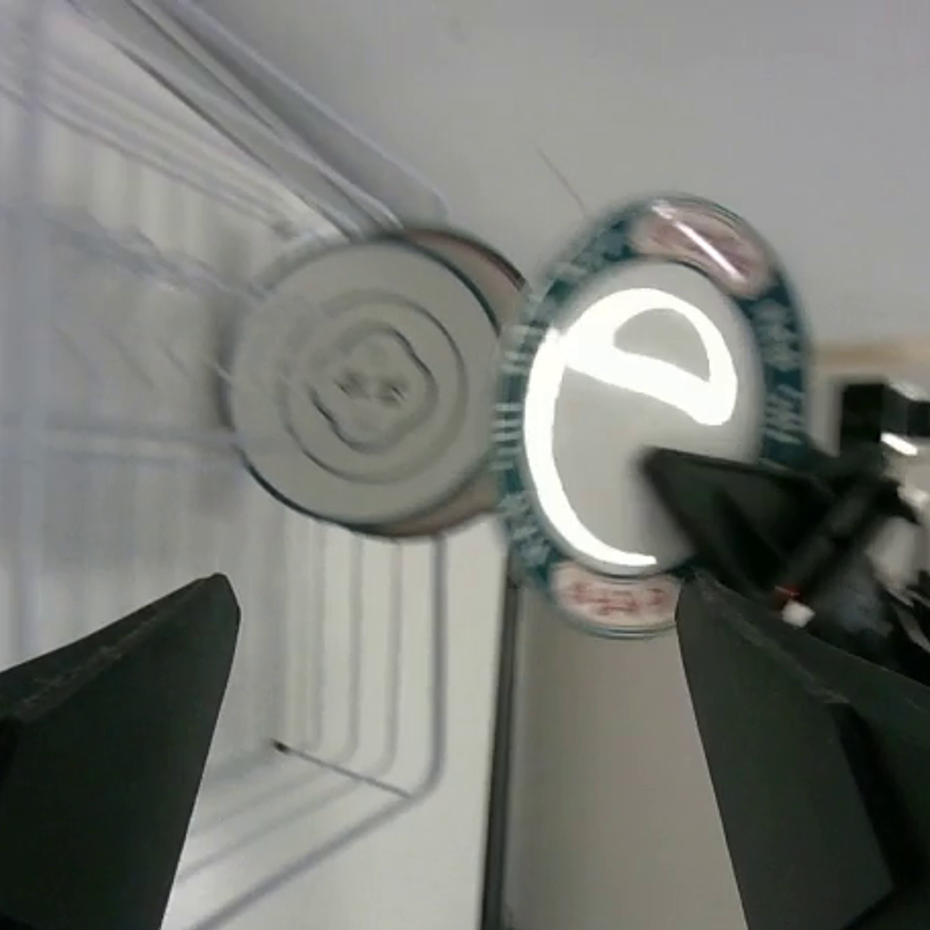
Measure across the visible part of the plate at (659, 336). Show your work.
Physical span ≈ 17.2 cm
Edges: (521, 563), (765, 243)
Span in pixels = √((765 - 521)² + (563 - 243)²) = 402 px
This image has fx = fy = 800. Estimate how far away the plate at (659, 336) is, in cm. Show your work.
Depth = focal length · physical span / span in pixels = 800 · 17.2 / 402 = 34.2 cm
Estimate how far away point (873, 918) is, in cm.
7.6
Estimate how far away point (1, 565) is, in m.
0.377
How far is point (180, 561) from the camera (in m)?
0.481
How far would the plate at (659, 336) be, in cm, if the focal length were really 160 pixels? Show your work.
Depth = focal length · physical span / span in pixels = 160 · 17.2 / 402 = 6.8 cm
